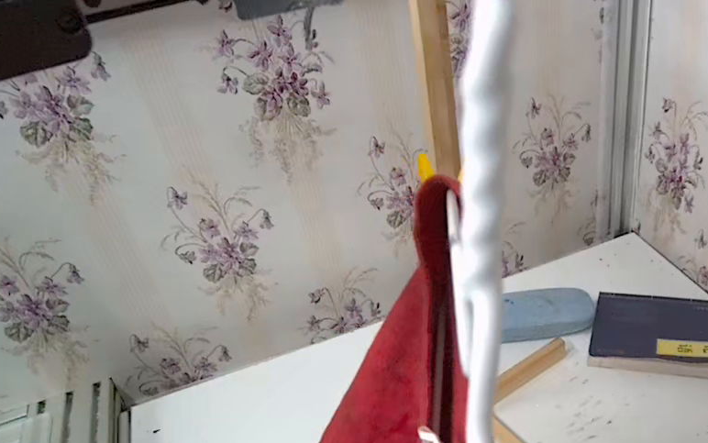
camera distance difference the point at (403, 106) vs the point at (584, 393) - 17cm.
the point at (338, 167) distance from lens - 81cm.
distance from camera to the point at (127, 425) - 76cm.
viewer distance to the point at (613, 254) - 84cm.
true distance the point at (403, 106) to the point at (613, 254) - 35cm.
true distance the point at (338, 167) to the point at (584, 393) - 39cm.
